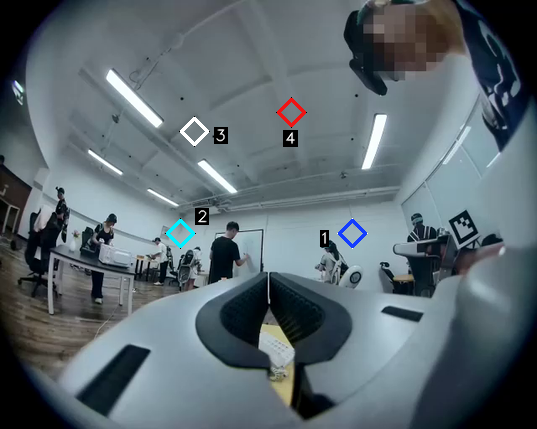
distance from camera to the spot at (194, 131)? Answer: 8.1 ft or so.
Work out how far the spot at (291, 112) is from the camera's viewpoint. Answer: Approximately 7.4 ft.
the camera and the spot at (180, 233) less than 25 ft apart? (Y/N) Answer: Y
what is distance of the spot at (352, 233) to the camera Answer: 9.9 ft or so.
